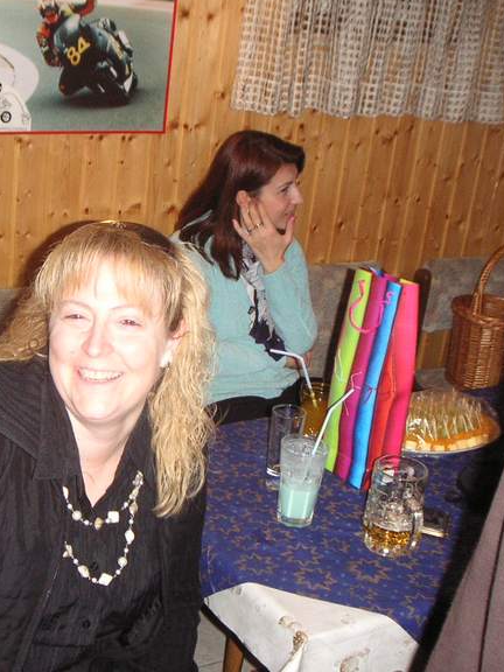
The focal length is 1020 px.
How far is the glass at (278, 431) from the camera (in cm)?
184.0
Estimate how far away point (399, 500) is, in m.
1.570
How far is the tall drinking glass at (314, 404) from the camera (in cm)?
194.0
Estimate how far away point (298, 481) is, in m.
1.624
